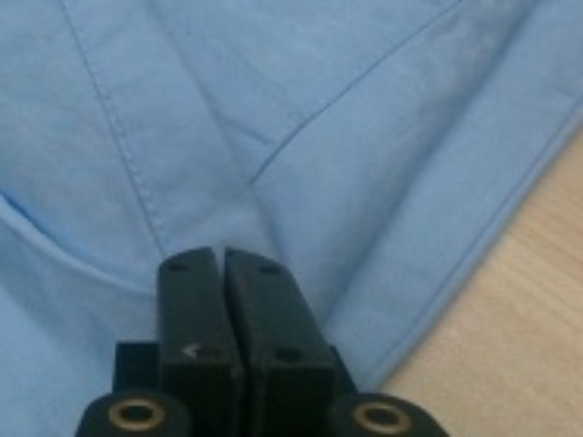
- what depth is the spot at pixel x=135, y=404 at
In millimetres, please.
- About 69 mm.
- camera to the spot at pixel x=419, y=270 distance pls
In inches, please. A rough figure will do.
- About 4 in.
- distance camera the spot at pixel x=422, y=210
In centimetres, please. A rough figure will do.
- About 12 cm.
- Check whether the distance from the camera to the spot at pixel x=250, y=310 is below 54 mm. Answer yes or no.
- No.
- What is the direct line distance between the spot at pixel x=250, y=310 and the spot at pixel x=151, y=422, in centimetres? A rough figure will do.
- About 2 cm.
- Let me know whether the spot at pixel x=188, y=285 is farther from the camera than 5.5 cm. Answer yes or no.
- Yes.
